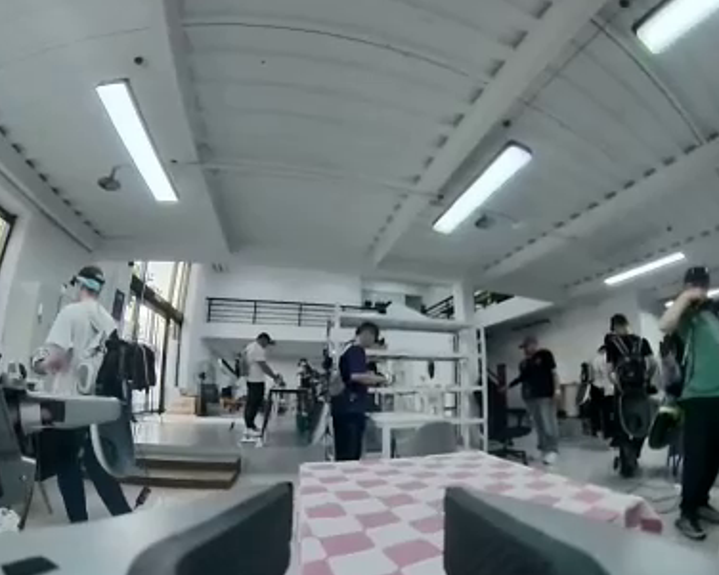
Between the spot at x=341, y=545 and the spot at x=482, y=239, the greater distance from the camera belongs to the spot at x=482, y=239.
The spot at x=312, y=155 lies at roughly 8.1 feet from the camera.
Seen from the camera, the spot at x=486, y=276 lies at a depth of 14.6 feet.
The additional distance from the camera to the spot at x=134, y=253, beyond the spot at x=379, y=155, is 3.1 feet.
As the crow flies, the spot at x=379, y=155 to the spot at x=308, y=184 is 2.5 feet.
A straight line from the spot at x=134, y=253 to the spot at x=486, y=276 would be 16.9 feet long.
A straight line from the spot at x=341, y=545 to the spot at x=312, y=155 would be 8.7 feet long.
The camera depth at the spot at x=308, y=184 is 9.2 feet.
